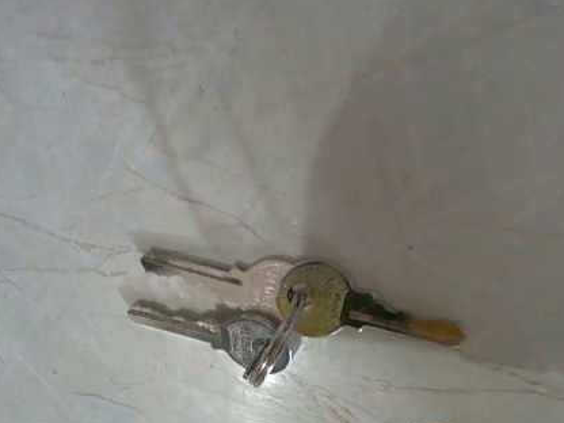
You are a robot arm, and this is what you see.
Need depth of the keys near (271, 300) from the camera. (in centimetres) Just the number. 11.6
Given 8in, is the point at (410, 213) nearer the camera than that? yes
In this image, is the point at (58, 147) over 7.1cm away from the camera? yes
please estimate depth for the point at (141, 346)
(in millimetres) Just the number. 128
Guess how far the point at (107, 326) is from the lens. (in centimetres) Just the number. 13.0
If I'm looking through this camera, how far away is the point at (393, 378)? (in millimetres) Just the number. 112
